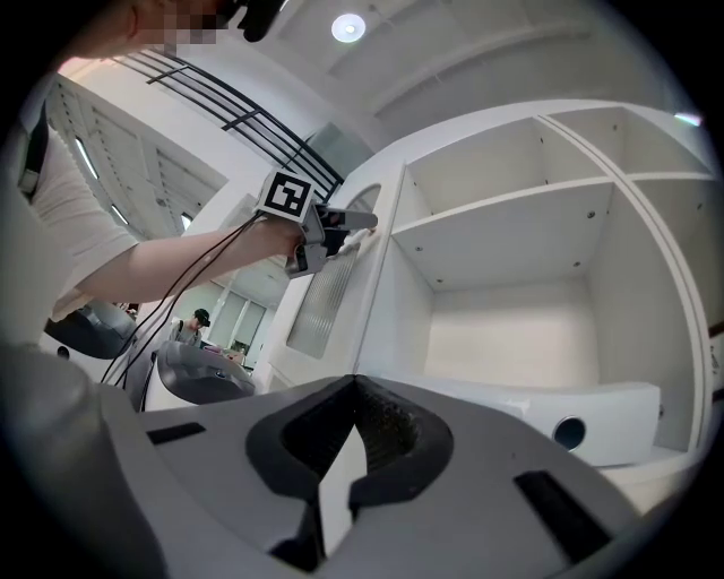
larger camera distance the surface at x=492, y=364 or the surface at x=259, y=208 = The surface at x=492, y=364
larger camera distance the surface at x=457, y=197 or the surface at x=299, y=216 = The surface at x=457, y=197
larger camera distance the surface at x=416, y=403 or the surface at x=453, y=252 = The surface at x=453, y=252
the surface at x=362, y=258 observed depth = 12.5 inches
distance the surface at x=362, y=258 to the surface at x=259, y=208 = 7.5 inches
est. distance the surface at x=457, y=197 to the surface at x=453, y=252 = 13.0 inches
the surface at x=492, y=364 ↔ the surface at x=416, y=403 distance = 13.6 inches
